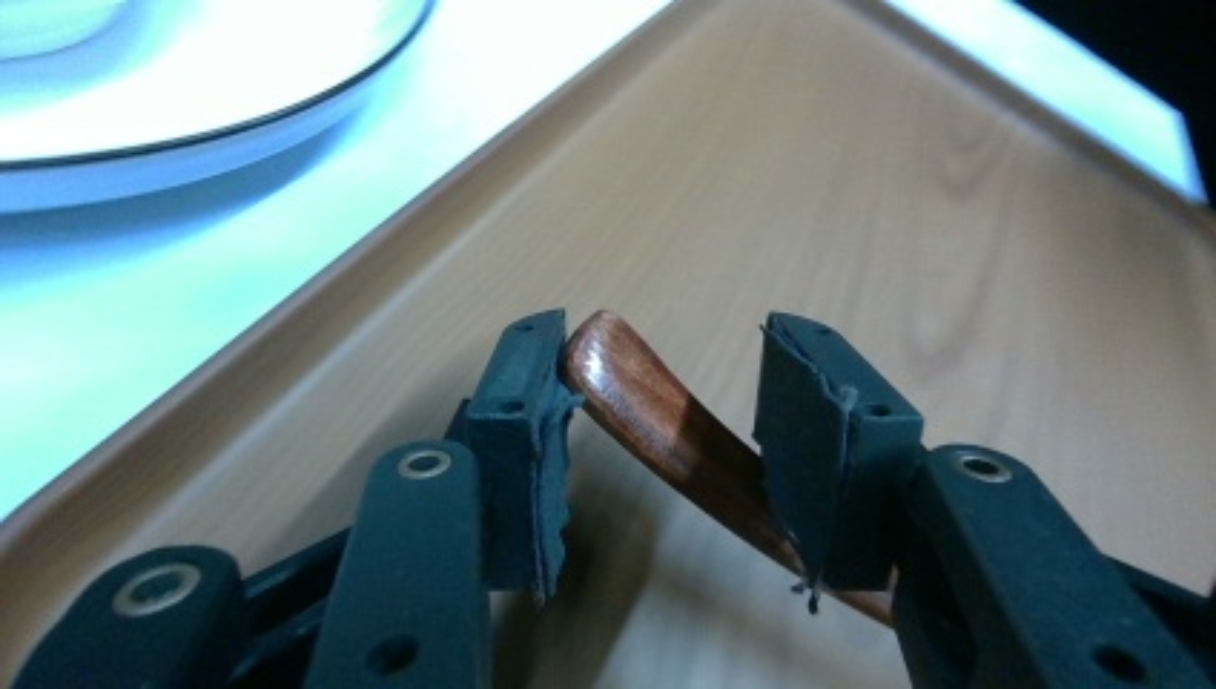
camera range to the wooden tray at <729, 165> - 0.19 m
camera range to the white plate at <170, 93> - 0.12 m
